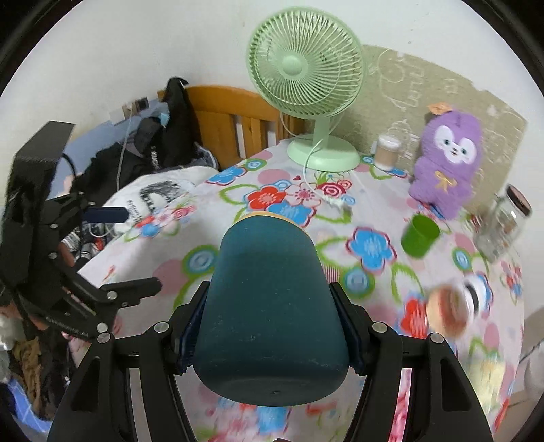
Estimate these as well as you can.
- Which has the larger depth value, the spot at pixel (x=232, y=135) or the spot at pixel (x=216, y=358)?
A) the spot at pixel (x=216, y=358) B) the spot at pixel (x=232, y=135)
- B) the spot at pixel (x=232, y=135)
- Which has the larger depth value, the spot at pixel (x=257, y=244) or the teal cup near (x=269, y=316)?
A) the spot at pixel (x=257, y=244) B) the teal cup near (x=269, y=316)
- A) the spot at pixel (x=257, y=244)
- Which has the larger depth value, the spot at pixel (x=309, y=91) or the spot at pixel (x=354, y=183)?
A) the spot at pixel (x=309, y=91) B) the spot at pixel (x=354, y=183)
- B) the spot at pixel (x=354, y=183)
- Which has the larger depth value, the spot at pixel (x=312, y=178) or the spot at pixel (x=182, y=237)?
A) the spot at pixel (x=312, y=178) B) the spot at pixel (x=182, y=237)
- A) the spot at pixel (x=312, y=178)
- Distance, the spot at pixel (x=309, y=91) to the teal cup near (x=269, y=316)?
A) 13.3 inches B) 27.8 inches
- A) 13.3 inches
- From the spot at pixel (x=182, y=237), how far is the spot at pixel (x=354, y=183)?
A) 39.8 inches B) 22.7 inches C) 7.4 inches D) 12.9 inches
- D) 12.9 inches
